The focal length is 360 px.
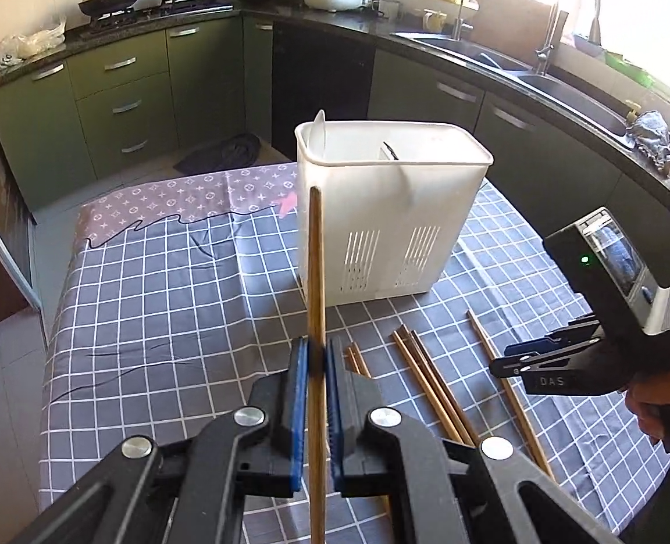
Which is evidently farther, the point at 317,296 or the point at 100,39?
the point at 100,39

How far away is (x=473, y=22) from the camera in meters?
1.070

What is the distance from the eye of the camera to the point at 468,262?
38.5cm

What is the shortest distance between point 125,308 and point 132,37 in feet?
4.744

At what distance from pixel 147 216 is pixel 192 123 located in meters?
1.485

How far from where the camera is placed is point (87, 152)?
129.9 centimetres

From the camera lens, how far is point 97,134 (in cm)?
128.3

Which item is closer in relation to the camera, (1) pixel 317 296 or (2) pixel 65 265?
(1) pixel 317 296

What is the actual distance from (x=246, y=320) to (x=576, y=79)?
1.347 metres

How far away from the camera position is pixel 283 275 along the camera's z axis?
0.351m

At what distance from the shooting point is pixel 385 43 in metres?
0.908

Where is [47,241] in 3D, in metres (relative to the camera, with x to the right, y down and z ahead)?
(-1.309, -0.129, 1.244)

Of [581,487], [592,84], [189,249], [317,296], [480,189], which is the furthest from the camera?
[592,84]

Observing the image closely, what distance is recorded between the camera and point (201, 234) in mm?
378

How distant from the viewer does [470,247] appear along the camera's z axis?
408 millimetres

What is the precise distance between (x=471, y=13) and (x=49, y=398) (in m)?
1.666

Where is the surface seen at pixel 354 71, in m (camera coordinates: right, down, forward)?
(0.074, -0.672, 1.070)

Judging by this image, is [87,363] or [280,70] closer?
[87,363]

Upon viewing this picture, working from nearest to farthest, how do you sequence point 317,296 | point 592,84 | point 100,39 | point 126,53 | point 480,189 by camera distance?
point 317,296
point 480,189
point 592,84
point 100,39
point 126,53

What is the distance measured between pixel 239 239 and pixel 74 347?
208 mm

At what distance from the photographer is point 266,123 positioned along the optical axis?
1.668m

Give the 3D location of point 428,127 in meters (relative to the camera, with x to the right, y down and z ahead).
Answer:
(0.078, -0.118, 0.270)

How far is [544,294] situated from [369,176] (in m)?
0.280
